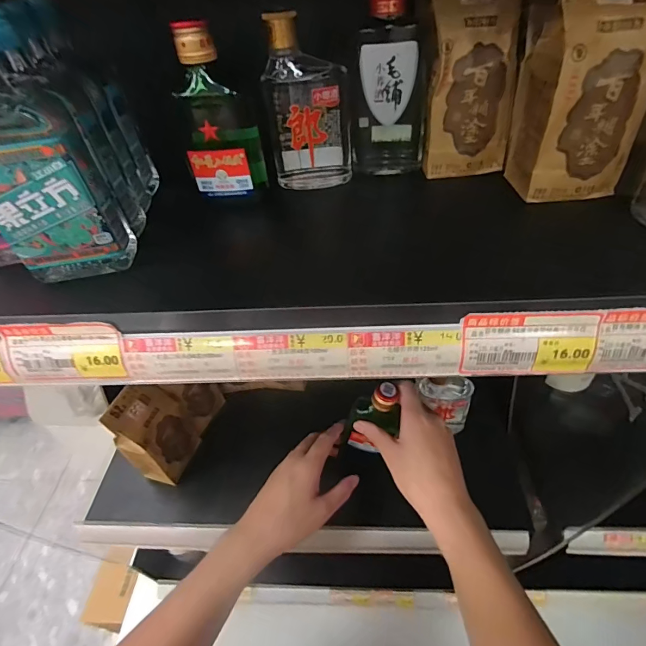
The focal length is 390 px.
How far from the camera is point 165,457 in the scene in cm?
50.7

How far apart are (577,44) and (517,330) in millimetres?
185

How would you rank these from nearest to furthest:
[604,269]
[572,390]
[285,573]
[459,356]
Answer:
[459,356]
[604,269]
[572,390]
[285,573]

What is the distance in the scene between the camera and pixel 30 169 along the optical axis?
22.4 cm

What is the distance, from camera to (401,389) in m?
0.43

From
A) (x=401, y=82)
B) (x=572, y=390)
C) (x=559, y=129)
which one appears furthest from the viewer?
(x=572, y=390)

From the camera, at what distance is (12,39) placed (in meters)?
0.22

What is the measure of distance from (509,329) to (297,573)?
65.8 centimetres

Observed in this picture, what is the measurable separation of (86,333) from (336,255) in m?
0.24

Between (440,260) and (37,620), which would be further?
(37,620)

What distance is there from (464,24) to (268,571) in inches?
30.32

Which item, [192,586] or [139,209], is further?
[192,586]

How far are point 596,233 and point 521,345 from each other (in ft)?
0.77

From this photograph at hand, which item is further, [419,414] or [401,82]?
[419,414]

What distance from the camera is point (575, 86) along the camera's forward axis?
0.24 meters

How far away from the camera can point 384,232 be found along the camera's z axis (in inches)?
15.50

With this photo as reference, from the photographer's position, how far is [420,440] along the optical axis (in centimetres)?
39.3

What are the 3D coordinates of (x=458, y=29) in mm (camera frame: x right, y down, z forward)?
(97, -211, 266)

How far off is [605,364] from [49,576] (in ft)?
6.95

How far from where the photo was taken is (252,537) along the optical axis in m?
0.39

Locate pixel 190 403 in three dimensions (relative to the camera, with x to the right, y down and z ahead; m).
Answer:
(-0.180, 0.108, 0.545)

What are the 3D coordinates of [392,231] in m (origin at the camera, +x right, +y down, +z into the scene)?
(0.072, -0.095, 0.393)

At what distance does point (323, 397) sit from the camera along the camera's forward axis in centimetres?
62.3
